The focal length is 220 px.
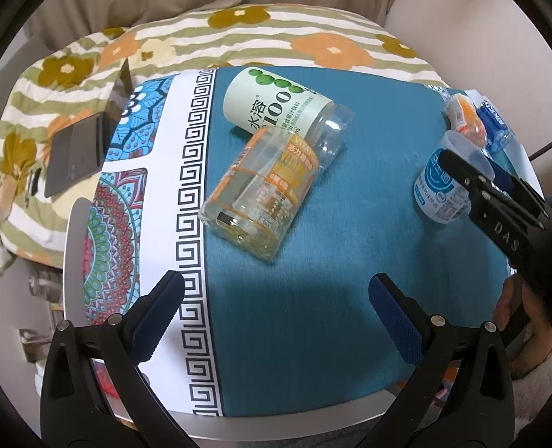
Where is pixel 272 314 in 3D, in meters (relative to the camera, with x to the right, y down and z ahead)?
(-0.003, 0.071, 0.162)

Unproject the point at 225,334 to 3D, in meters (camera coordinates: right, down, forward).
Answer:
(-0.040, 0.088, 0.155)

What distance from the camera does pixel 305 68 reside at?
0.25 meters

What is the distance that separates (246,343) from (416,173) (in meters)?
0.24

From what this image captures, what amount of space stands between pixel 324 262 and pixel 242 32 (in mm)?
833

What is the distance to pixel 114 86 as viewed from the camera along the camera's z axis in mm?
433

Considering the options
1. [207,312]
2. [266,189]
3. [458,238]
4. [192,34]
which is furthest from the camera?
[192,34]

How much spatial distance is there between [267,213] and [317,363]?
0.423 feet

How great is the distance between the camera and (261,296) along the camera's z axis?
16.6 cm

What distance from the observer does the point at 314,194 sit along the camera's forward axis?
0.19 m

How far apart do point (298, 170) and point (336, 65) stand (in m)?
0.62

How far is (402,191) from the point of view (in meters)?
0.20

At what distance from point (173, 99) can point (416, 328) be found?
0.31 metres

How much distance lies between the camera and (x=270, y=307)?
0.537ft

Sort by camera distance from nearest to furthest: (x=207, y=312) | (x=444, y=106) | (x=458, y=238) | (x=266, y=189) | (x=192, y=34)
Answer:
(x=266, y=189) < (x=207, y=312) < (x=458, y=238) < (x=444, y=106) < (x=192, y=34)

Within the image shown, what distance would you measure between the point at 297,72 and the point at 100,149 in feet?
1.73

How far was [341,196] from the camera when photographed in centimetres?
19.4

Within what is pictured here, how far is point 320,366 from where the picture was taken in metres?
0.15

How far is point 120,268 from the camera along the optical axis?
6.39 inches

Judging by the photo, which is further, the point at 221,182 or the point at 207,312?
the point at 207,312

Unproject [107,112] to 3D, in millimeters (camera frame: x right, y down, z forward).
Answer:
(-534, -339, 468)

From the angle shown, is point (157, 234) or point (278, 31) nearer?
point (157, 234)

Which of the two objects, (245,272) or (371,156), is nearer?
(245,272)
